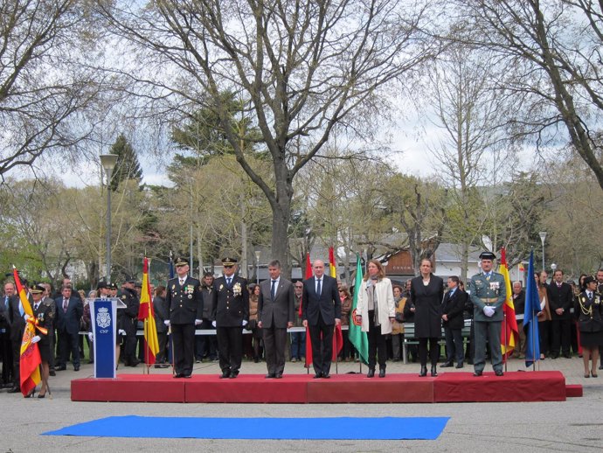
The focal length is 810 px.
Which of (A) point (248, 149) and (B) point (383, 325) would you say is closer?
(B) point (383, 325)

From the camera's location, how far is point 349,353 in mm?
20312

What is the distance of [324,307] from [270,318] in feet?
3.20

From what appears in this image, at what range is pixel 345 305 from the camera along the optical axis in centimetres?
1956

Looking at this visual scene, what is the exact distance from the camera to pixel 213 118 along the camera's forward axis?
78.0 feet

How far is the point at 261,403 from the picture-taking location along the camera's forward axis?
1329 centimetres

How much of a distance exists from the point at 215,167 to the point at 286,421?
3849 cm

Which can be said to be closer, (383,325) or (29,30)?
(383,325)

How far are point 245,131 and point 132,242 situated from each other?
2871cm

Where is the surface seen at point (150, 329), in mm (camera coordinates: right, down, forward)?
(-3023, 2059, 16188)

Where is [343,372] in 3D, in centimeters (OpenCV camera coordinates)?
(86, 299, 1647)

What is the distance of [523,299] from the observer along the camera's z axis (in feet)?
63.3

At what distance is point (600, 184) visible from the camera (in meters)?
19.3

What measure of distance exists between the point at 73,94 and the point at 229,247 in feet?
105

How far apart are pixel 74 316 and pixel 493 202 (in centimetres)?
2509

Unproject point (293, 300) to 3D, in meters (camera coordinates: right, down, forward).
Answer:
(-0.15, 1.29, 14.12)

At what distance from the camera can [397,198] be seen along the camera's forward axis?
42844 millimetres

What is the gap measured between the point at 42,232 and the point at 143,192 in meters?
8.34

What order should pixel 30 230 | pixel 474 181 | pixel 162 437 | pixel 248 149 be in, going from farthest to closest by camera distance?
pixel 30 230 > pixel 248 149 > pixel 474 181 > pixel 162 437

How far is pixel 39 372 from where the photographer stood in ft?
50.3

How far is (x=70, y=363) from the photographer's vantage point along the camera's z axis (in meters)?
21.7

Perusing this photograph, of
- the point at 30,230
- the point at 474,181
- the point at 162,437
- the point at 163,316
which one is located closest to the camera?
the point at 162,437

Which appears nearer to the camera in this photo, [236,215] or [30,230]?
[236,215]
